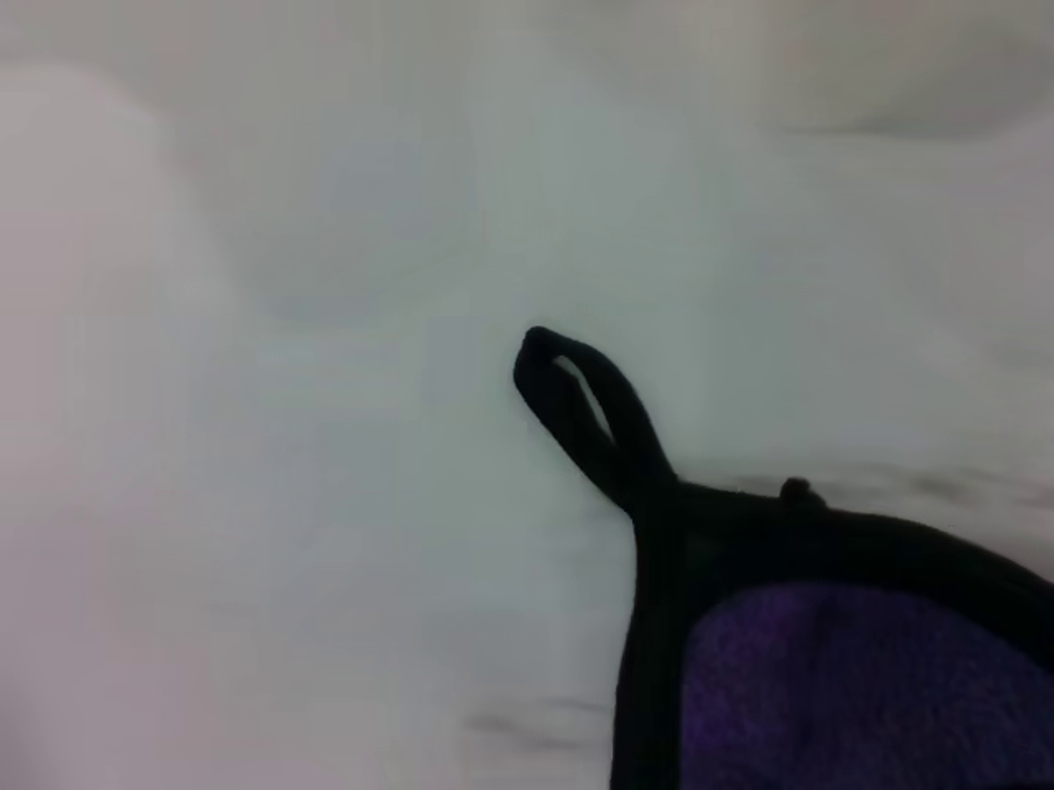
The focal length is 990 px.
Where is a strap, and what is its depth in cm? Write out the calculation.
Pixel: (623, 461)
Opposite edges: (527, 332), (654, 485)
Apparent span = √((654 − 527)² + (485 − 332)²) = 199 px
Physical span ≈ 5.4 cm
Depth = focal length × physical span / apparent span = 990 × 5.4 / 199 = 26.9 cm
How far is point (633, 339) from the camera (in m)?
0.27
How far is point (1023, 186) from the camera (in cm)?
24.4
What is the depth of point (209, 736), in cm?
30.6
